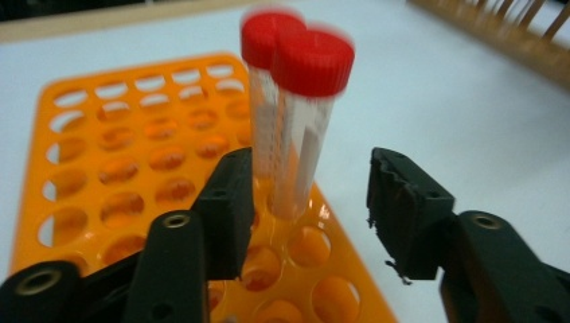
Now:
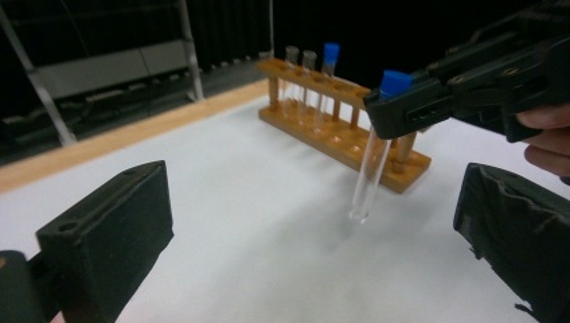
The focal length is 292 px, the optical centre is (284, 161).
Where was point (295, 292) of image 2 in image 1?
[468, 152]
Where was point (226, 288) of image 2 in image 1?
[399, 133]
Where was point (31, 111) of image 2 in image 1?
out of view
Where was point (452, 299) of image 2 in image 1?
out of view
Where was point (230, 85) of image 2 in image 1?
out of view
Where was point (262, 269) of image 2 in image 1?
[433, 127]
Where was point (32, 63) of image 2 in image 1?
out of view
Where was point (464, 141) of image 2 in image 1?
out of view
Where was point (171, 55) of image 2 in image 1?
out of view
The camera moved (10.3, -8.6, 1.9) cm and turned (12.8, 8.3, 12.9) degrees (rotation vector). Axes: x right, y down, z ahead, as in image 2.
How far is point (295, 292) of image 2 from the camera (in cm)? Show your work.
In image 1: (468, 152)
Lens distortion: small
With the camera's turn undone = (468, 152) rotated by (-12.8, -8.3, -12.9) degrees = (415, 182)
Disparity in x = 415 - 295 = 120 px
Pixels from centre = 415 - 284 = 131 px
Depth = (focal length × move right - pixels from centre × move ahead) / disparity = (292 × 10.3 - 131 × 1.9) / 120 = (3007.6 - 248.9) / 120 = 2758.7 / 120 = 23.0 cm
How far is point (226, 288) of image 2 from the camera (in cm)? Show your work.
In image 1: (399, 133)
Lens distortion: small
With the camera's turn undone = (399, 133) rotated by (-12.8, -8.3, -12.9) degrees = (351, 179)
Disparity in x = 351 - 226 = 125 px
Pixels from centre = 351 - 284 = 67 px
Depth = (focal length × move right - pixels from centre × move ahead) / disparity = (292 × 10.3 - 67 × 1.9) / 125 = (3007.6 - 127.3) / 125 = 2880.3 / 125 = 23.0 cm
